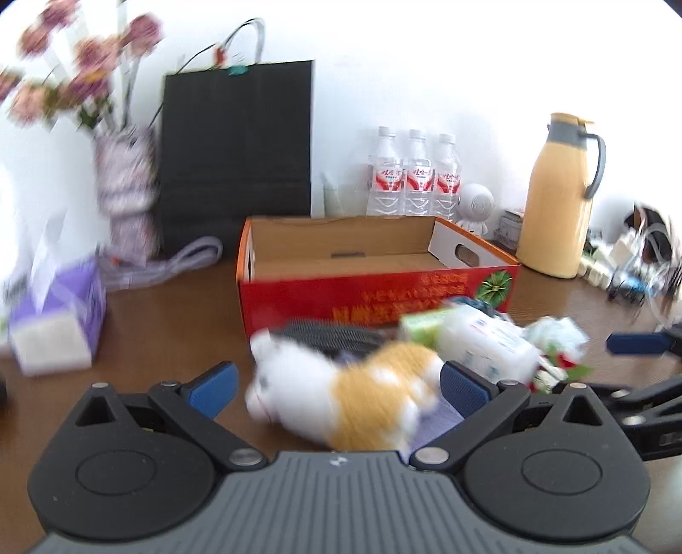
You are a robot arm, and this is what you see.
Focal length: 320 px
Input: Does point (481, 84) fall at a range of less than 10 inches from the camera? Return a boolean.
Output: false
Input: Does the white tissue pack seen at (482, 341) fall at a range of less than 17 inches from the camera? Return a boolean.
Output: true
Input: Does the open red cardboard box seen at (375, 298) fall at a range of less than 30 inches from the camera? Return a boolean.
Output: true
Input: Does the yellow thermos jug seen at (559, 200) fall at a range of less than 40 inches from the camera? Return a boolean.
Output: true
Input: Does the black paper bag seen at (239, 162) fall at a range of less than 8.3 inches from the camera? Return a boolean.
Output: false
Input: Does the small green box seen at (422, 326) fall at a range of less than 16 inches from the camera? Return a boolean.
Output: true
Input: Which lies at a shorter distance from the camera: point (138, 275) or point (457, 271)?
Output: point (457, 271)
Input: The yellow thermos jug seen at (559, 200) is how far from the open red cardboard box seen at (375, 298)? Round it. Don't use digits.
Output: sixteen inches
